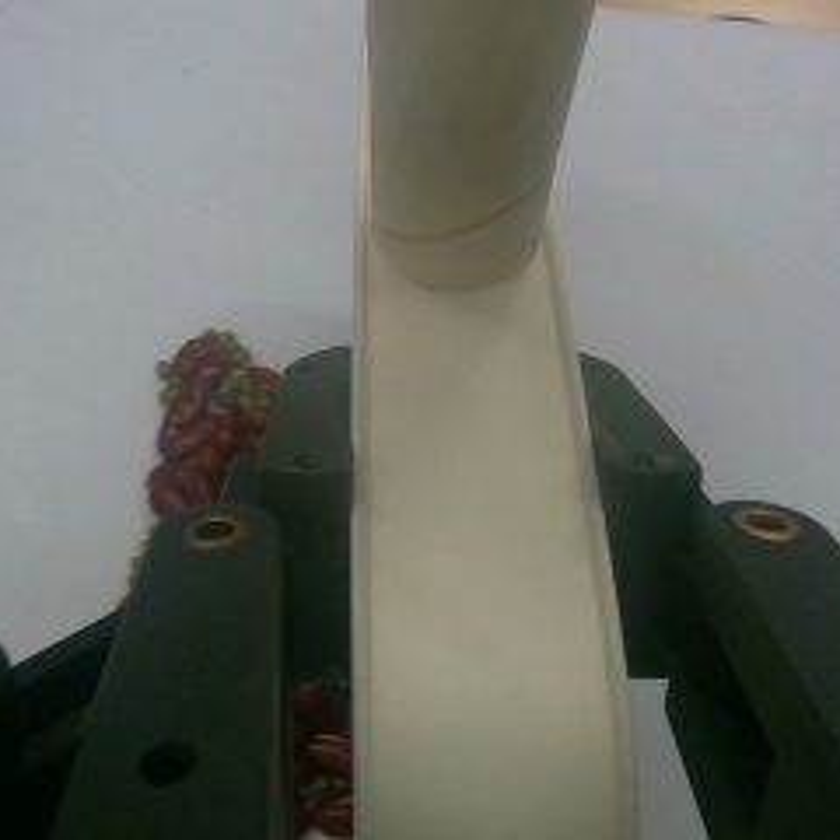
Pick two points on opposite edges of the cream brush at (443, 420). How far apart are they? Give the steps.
Real span ≈ 2.6 cm
Endpoints: (355, 422), (586, 418)
Span in the image = √((586 - 355)² + (422 - 418)²) = 231 px
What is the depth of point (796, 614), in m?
0.061
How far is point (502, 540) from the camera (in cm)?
7.8
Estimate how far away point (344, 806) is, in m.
0.135
